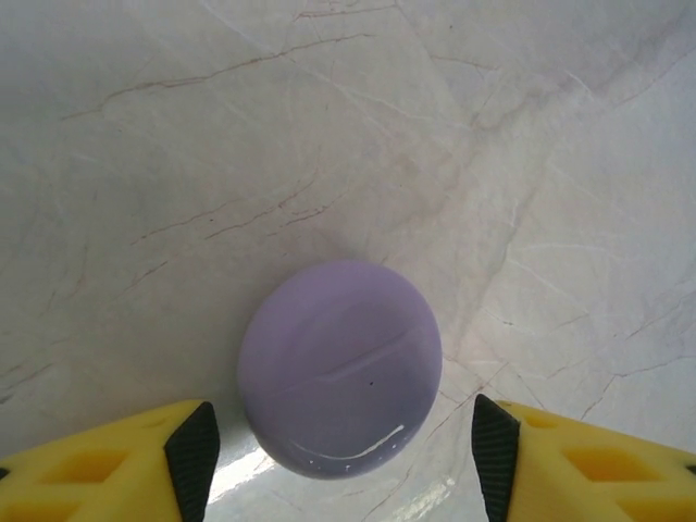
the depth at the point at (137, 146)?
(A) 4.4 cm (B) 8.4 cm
(B)
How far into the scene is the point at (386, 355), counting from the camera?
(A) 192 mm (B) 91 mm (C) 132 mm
(B)
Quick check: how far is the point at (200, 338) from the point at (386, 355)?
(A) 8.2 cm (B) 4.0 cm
(B)
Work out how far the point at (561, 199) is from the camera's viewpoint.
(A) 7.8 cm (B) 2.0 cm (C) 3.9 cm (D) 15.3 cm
(D)
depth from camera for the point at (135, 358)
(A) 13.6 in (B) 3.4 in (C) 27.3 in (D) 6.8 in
(B)
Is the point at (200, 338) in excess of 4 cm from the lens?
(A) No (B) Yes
(B)
